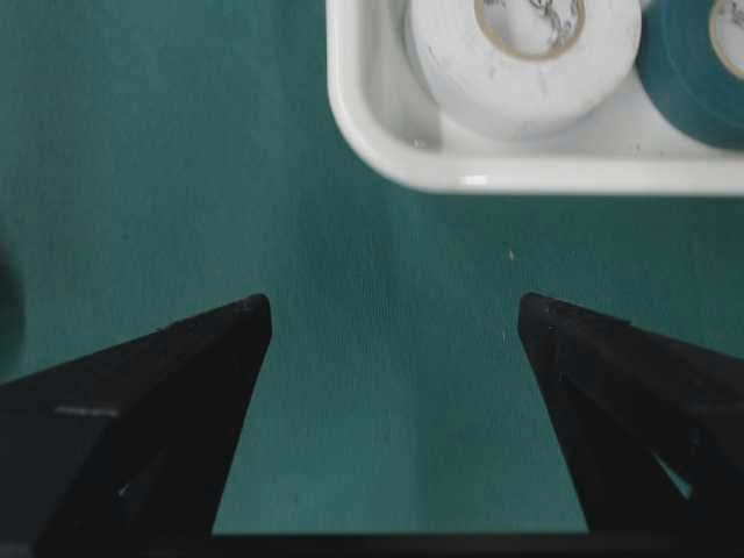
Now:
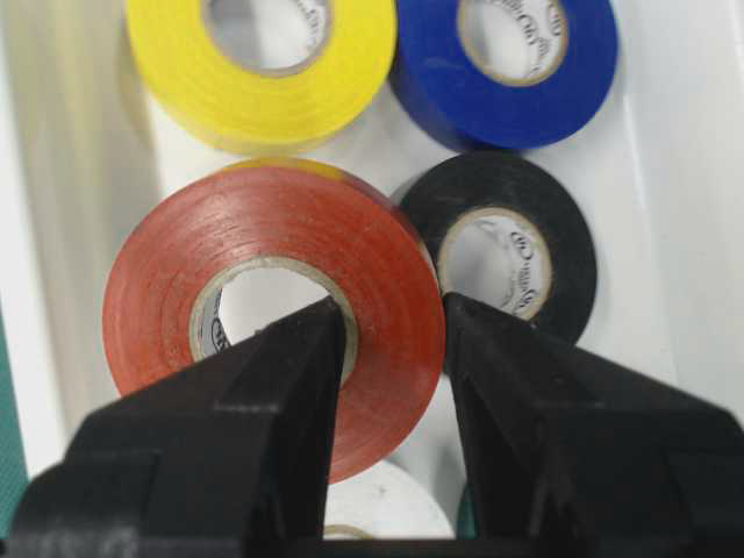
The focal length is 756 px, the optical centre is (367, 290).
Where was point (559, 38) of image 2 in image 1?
out of view
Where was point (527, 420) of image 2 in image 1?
on the gripper
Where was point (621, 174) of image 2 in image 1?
out of view
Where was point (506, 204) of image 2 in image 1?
out of view
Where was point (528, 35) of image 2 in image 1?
out of view
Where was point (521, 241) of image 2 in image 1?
out of view
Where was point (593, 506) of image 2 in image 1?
on the gripper
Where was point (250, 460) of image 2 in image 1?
on the gripper
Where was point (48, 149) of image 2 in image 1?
out of view
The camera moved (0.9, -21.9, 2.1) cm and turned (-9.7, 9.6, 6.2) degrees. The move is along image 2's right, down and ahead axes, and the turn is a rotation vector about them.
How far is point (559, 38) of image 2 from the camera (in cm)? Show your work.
Same point in image 1: out of view, so can't triangulate
Estimated depth ≈ 23.6 cm
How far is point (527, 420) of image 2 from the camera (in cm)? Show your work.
Same point in image 1: it moves with the camera, so can't triangulate
Estimated depth ≈ 8.5 cm
